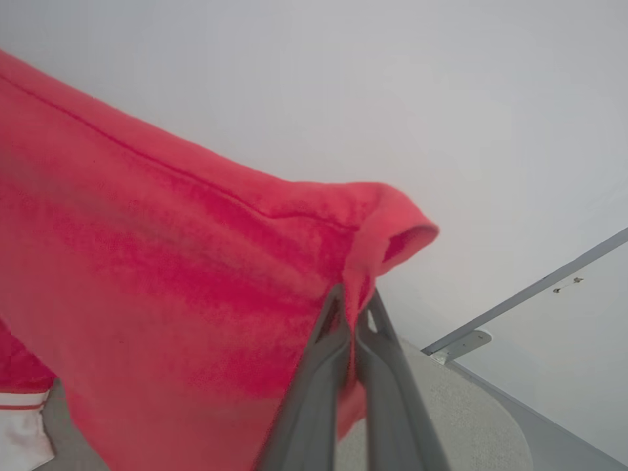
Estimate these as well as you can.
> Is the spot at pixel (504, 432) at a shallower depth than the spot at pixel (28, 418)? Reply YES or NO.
NO
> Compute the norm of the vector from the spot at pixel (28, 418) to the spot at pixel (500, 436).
approximately 505 mm
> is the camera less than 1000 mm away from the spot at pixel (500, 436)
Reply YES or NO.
YES
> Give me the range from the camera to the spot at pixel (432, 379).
approximately 413 mm
